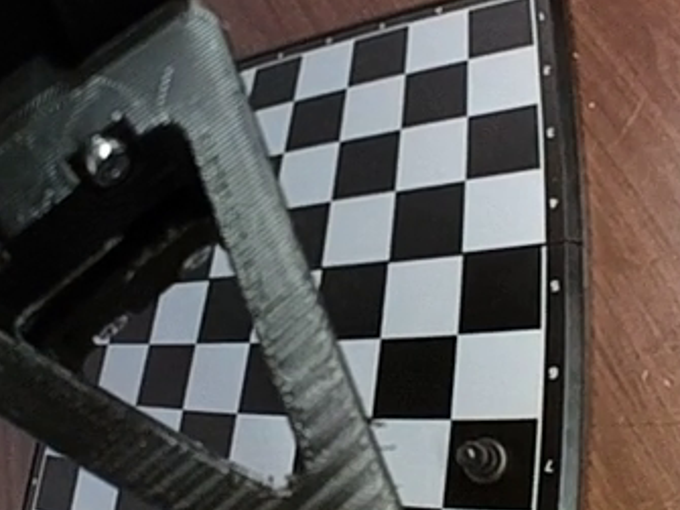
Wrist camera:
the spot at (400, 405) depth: 9.7 inches.
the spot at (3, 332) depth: 3.1 inches.
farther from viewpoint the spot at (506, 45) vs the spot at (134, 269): The spot at (506, 45).
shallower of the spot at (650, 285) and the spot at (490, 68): The spot at (650, 285).
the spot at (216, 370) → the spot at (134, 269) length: 7.7 inches.
